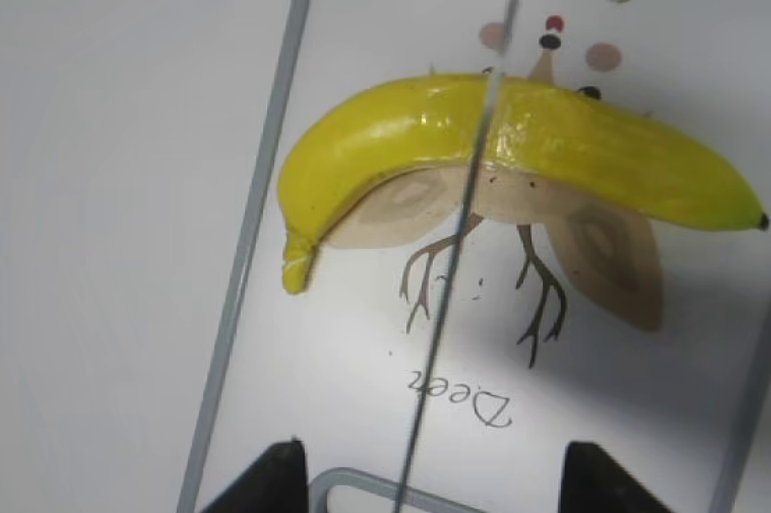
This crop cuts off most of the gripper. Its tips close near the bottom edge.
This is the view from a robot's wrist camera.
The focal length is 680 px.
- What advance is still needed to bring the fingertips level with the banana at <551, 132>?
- The banana at <551, 132> is 14.6cm ahead.
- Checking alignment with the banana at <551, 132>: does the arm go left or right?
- Confirmed: right.
